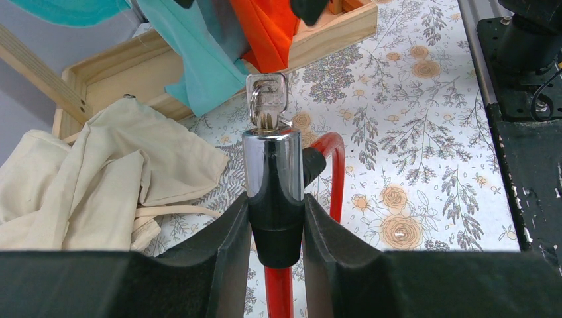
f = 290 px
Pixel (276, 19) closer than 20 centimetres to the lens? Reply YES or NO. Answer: NO
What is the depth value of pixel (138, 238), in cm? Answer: 32.4 centimetres
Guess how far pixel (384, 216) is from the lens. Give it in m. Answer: 0.320 metres
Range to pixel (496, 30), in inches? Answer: 16.6 inches
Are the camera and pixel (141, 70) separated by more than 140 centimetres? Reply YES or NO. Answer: NO
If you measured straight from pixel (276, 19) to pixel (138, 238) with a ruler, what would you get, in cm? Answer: 32.4 centimetres
